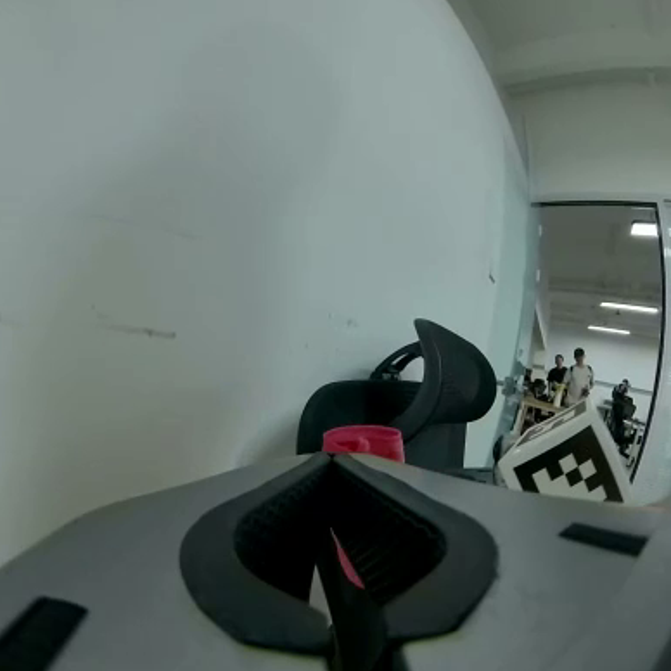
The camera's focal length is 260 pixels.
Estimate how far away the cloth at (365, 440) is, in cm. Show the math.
Actual span ~ 6.4 cm
Endpoints: (325, 435), (402, 445)
Apparent span = sqrt((402 - 325)**2 + (445 - 435)**2) = 78 px
Distance from the camera = focal length * actual span / apparent span = 260 * 6.4 / 78 = 21.3 cm
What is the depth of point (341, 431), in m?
0.210
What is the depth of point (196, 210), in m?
0.239
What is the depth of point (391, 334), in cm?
48.5
